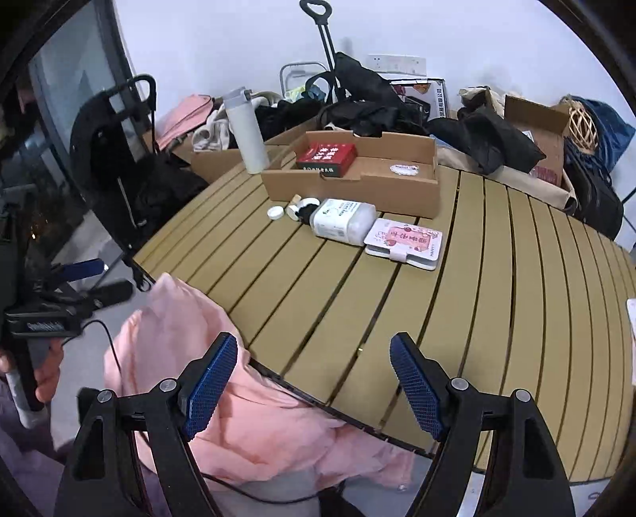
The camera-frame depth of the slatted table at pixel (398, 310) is 0.274 m.
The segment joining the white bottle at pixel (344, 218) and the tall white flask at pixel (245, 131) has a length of 0.352 m.
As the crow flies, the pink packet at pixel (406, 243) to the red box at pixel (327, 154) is 0.297 m.
